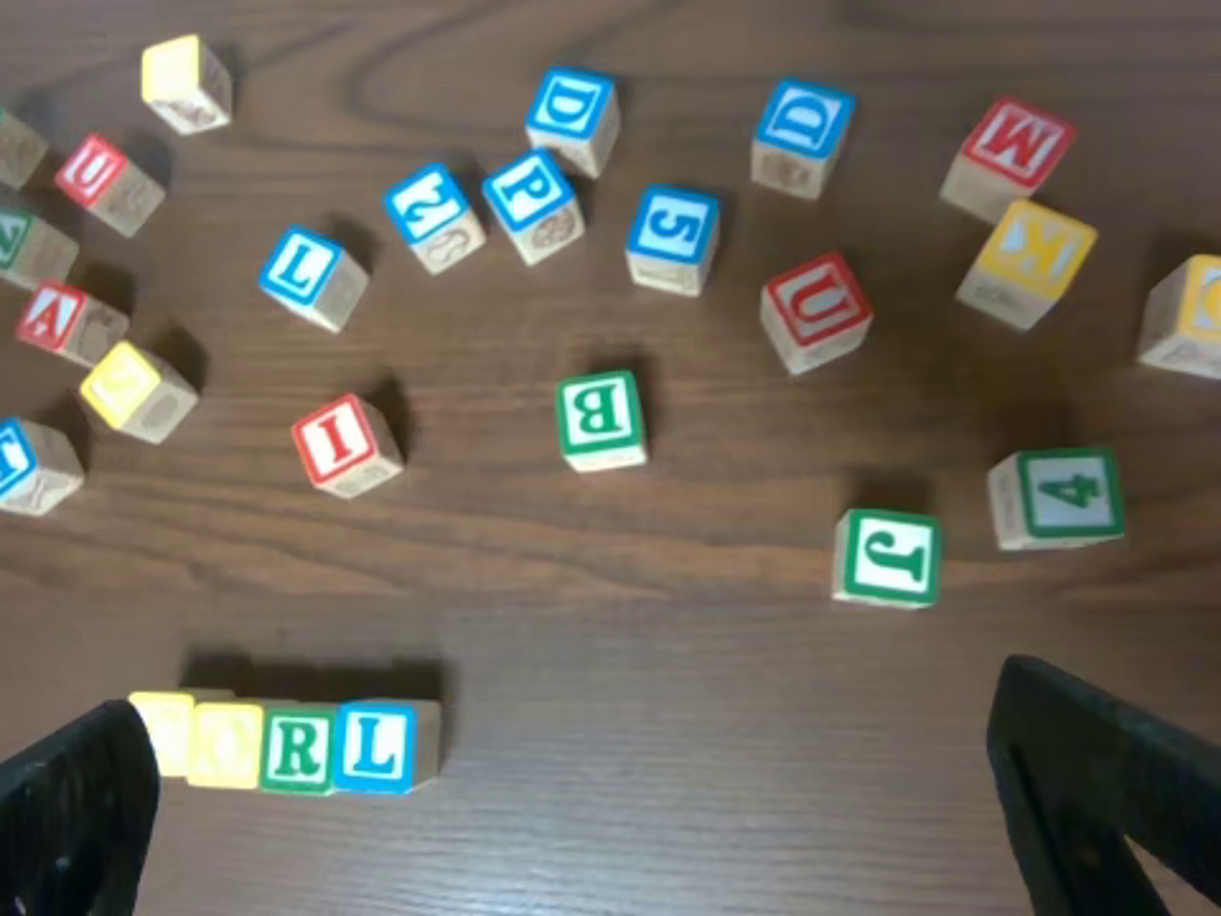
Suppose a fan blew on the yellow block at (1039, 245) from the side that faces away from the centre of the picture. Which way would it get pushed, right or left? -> left
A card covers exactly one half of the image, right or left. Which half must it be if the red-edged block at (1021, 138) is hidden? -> right
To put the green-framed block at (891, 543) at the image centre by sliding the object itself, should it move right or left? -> left
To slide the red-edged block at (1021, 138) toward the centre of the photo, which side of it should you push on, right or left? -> right
